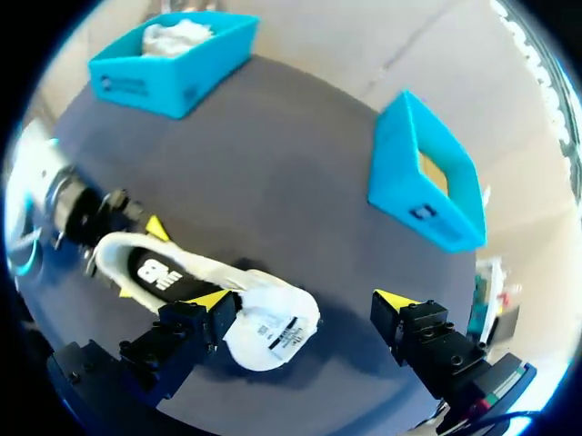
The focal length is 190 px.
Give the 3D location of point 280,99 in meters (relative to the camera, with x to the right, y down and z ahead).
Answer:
(-0.053, -0.281, 0.367)

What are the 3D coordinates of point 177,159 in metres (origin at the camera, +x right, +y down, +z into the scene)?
(-0.214, -0.109, 0.260)

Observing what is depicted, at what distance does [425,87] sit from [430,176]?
29.0 cm

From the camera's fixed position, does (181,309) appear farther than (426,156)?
No

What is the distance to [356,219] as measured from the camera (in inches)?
14.07

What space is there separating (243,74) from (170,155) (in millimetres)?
283

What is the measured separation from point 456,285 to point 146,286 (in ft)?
2.513

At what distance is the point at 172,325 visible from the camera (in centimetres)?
6.3

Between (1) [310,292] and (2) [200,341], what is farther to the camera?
(1) [310,292]

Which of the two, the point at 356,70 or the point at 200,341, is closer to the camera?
the point at 200,341

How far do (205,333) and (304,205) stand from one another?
0.883 feet

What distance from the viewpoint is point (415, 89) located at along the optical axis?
39.7 cm

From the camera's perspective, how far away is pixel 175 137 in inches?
10.41

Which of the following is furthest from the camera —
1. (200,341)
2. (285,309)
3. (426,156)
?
(426,156)

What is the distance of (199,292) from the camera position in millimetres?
204

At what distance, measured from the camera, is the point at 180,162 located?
0.858 feet

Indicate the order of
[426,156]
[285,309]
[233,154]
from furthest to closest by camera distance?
1. [426,156]
2. [233,154]
3. [285,309]

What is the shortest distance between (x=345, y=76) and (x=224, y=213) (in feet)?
1.639

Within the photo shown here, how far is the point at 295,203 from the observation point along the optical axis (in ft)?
1.048

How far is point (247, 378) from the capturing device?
0.724 feet

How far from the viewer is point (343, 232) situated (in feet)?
1.117

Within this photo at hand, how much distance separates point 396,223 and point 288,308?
30.7cm

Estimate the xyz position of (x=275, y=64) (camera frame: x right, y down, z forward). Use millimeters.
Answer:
(-79, -446, 398)
